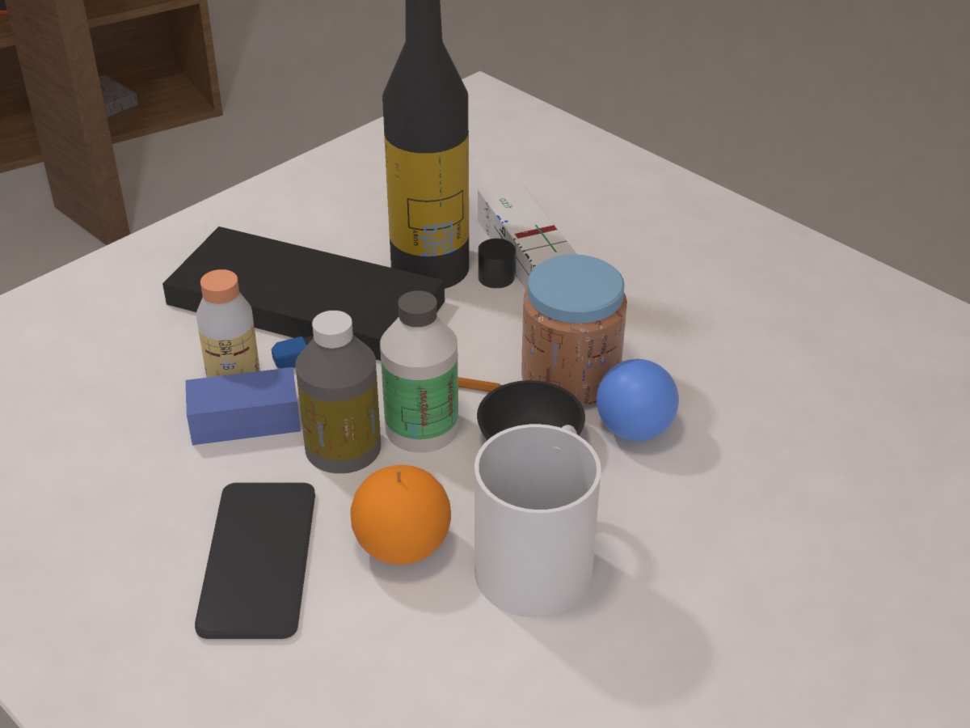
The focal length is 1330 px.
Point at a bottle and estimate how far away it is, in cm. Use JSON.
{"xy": [419, 376], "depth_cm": 103.7}
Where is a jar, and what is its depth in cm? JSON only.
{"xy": [573, 323], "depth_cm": 107.5}
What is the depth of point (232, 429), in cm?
109.3
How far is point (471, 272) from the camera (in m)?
1.284
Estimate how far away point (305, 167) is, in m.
1.430
